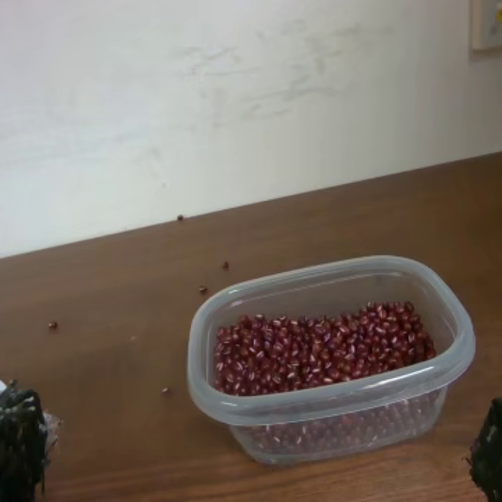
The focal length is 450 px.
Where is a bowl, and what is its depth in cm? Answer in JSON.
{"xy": [350, 417], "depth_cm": 24.4}
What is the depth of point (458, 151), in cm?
62.7
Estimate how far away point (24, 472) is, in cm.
8.5
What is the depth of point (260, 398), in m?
0.227
